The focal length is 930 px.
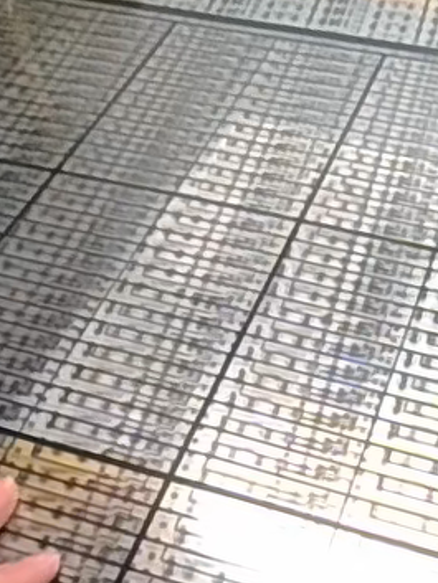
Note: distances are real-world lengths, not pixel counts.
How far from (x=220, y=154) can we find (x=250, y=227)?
0.06m

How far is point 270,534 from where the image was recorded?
307mm

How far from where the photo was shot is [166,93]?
489 mm

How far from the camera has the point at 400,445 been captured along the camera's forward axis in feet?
1.06

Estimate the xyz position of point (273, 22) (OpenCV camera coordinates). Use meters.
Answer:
(0.032, -0.153, 0.528)

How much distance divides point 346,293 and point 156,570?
136 mm

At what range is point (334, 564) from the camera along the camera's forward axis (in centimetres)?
29.7

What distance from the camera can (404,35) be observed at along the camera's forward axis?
50.6 cm

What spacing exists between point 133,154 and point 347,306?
0.14 meters

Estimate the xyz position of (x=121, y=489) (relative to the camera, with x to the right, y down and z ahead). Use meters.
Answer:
(-0.033, 0.069, 0.328)

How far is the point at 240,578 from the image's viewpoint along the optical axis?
299mm

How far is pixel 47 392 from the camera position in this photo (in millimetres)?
361

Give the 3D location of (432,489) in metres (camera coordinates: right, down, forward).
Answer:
(0.073, 0.068, 0.311)

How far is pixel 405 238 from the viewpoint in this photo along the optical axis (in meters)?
0.40

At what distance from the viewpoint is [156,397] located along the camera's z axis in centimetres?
35.2

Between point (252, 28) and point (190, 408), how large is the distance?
26.2cm
